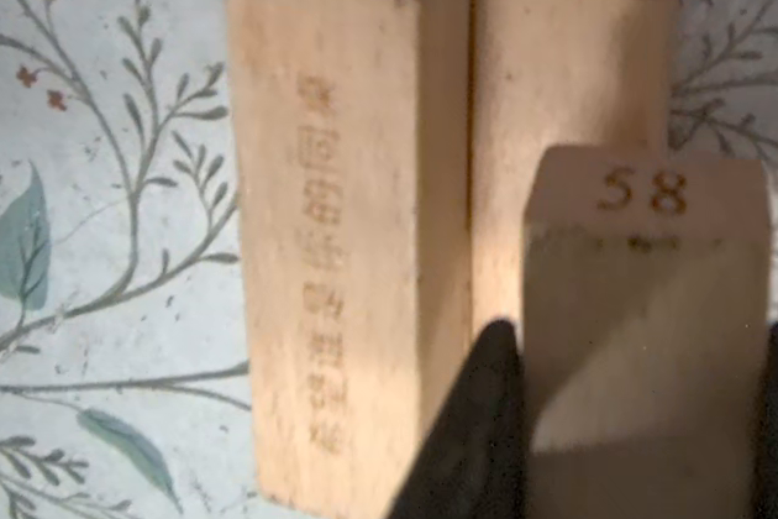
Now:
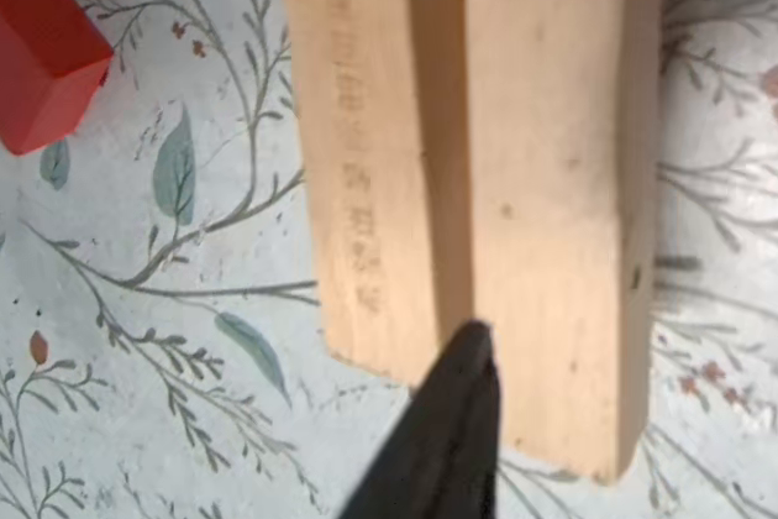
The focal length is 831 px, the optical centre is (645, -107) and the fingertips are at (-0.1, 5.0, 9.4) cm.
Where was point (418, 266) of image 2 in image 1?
[400, 406]
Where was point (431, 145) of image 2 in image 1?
[429, 266]
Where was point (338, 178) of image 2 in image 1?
[296, 299]
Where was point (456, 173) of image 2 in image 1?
[453, 286]
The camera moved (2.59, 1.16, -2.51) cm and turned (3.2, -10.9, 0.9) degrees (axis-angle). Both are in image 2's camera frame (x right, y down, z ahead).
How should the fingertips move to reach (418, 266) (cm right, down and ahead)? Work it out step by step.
Match in image 1: (400, 406)
Lens distortion: small
With the camera's turn undone = (400, 406) rotated by (-3.2, 10.9, -0.9) degrees = (567, 455)
Disparity in y = 455 − 266 = 189 px
Pixels from centre = 455 − (-107) = 562 px
Depth = (focal length × move down − pixels from centre × move ahead) ÷ disparity = (831 × 1.16 − 562 × (-2.51)) ÷ 189 = (963.96 − (-1410.62)) ÷ 189 = 2374.58 ÷ 189 = 12.6 cm
Right of the camera ≈ -3.4 cm
Down from the camera ≈ 5.2 cm
From the fingertips = (right, down, depth) − fingertips = (-3.4, 5.2, 12.6) − (-0.1, 5.0, 9.4) = (-3.3, 0.2, 3.2) cm
Between the fingers? no
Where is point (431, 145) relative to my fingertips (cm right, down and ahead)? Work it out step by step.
Match in image 1: (429, 266)
Lens distortion: small
With the camera's turn undone = (429, 266) rotated by (-3.2, 10.9, -0.9) degrees = (594, 313)
Disparity in y = 313 − 145 = 168 px
Pixels from centre = 313 − (-107) = 420 px
Depth = (focal length × move down − pixels from centre × move ahead) ÷ disparity = (831 × 1.16 − 420 × (-2.51)) ÷ 168 = (963.96 − (-1054.2)) ÷ 168 = 2018.16 ÷ 168 = 12.0 cm
Right of the camera ≈ -3.1 cm
Down from the camera ≈ 3.4 cm
From the fingertips = (right, down, depth) − fingertips = (-3.1, 3.4, 12.0) − (-0.1, 5.0, 9.4) = (-3.0, -1.6, 2.6) cm
Between the fingers? no
